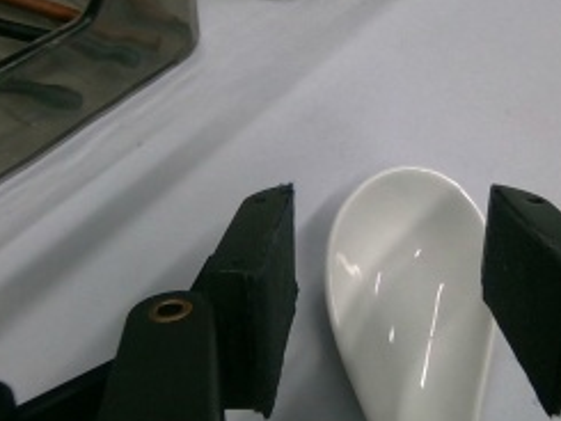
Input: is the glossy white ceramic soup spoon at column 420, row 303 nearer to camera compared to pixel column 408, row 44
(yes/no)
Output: yes
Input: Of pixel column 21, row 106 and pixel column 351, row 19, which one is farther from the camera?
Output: pixel column 351, row 19
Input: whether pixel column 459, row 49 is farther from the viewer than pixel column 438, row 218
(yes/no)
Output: yes
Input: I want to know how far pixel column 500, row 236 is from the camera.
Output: 84mm
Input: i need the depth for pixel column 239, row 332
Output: 73mm
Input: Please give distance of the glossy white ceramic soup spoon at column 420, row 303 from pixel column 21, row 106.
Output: 106mm
